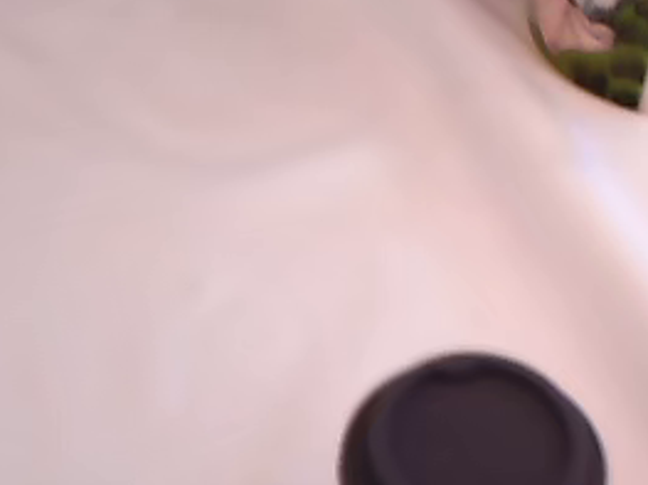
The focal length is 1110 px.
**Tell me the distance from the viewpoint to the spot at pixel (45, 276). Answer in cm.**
21.5 centimetres

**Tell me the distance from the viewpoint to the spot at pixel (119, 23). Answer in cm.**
27.8 centimetres

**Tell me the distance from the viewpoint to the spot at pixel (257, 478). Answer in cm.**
18.1 centimetres

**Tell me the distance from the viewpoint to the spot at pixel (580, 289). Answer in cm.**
21.0 centimetres

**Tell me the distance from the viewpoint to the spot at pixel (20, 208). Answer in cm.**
22.8 centimetres

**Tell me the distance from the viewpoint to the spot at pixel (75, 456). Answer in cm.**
18.4 centimetres

